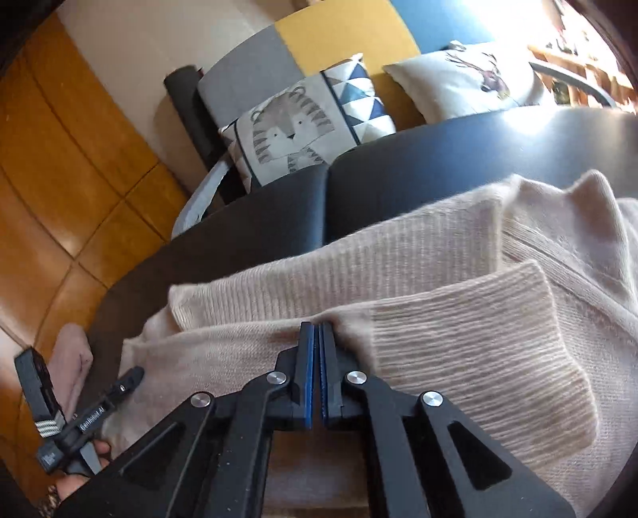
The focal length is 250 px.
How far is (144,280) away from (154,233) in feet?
2.414

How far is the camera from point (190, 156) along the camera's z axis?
3.601 feet

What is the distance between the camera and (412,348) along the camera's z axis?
3.50 inches

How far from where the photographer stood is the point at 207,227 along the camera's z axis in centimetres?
36.3

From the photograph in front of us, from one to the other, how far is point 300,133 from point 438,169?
1.749ft

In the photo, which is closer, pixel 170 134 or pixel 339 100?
pixel 339 100

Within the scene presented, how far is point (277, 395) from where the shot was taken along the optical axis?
0.237 feet

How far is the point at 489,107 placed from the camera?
406mm

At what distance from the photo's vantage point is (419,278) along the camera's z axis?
110 millimetres

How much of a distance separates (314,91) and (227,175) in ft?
1.386

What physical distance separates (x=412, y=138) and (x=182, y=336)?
30.9 cm

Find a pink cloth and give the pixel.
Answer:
(75, 358)

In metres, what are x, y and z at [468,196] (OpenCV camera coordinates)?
(0.088, -0.040, 0.115)

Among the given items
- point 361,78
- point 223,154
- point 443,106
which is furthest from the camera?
point 223,154

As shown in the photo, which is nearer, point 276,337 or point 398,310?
point 398,310

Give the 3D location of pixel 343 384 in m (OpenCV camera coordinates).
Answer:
(0.010, 0.039, 0.076)

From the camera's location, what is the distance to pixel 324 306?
13.4cm

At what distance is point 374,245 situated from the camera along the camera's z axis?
0.434ft
